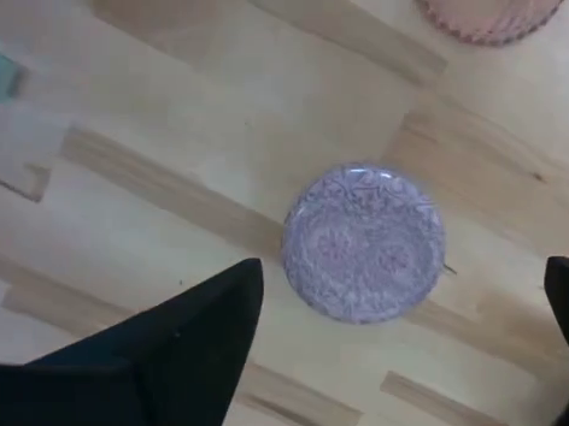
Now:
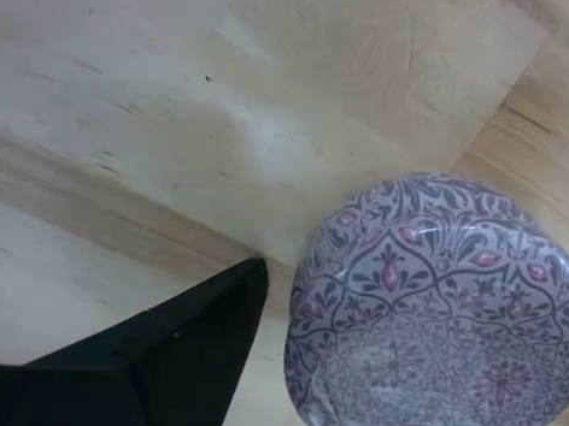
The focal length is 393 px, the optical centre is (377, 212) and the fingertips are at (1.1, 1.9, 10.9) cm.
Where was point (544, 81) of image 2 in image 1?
[423, 113]
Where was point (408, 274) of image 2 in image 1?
[332, 191]
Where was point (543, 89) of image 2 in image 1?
[424, 118]
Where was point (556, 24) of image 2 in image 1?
[422, 83]
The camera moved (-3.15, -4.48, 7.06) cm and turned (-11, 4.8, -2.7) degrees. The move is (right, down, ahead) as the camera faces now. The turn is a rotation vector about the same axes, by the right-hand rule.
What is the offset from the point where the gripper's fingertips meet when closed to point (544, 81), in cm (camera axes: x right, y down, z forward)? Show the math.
Match in image 1: (423, 113)
Lens distortion: small
With the camera's turn undone = (423, 113) rotated by (11, -4.8, 2.7) degrees = (399, 30)
Shift in x = 399 - 544 = -145 px
Pixels from centre = 399 - 377 = 22 px
Depth = (focal length * move right - pixels from centre * move ahead) / shift = (393 * (-3.15) - 22 * 7.06) / (-145) = (-1237.95 - 155.32) / (-145) = -1393.27 / (-145) = 9.6 cm
Right of the camera = (x - centre x) * depth / focal length = (544 - 377) * 9.6 / 393 = 4.1 cm
Down from the camera = (y - centre y) * depth / focal length = (81 - 212) * 9.6 / 393 = -3.2 cm
From the fingertips = (right, down, depth) - fingertips = (4.1, -3.2, 9.6) - (1.1, 1.9, 10.9) = (3.0, -5.1, -1.3) cm
Between the fingers? no
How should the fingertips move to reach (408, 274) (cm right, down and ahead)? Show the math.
Match in image 1: (332, 191)
Lens distortion: small
With the camera's turn undone = (332, 191) rotated by (11, -4.8, 2.7) degrees = (299, 110)
Shift in y = 110 - 274 = -164 px
Pixels from centre = 110 - 212 = -102 px
Depth = (focal length * move down - pixels from centre * move ahead) / shift = (393 * (-4.48) - (-102) * 7.06) / (-164) = (-1760.64 - (-720.12)) / (-164) = -1040.52 / (-164) = 6.3 cm
Right of the camera = (x - centre x) * depth / focal length = (408 - 377) * 6.3 / 393 = 0.5 cm
Down from the camera = (y - centre y) * depth / focal length = (274 - 212) * 6.3 / 393 = 1.0 cm
From the fingertips = (right, down, depth) - fingertips = (0.5, 1.0, 6.3) - (1.1, 1.9, 10.9) = (-0.6, -0.9, -4.6) cm
Between the fingers? no
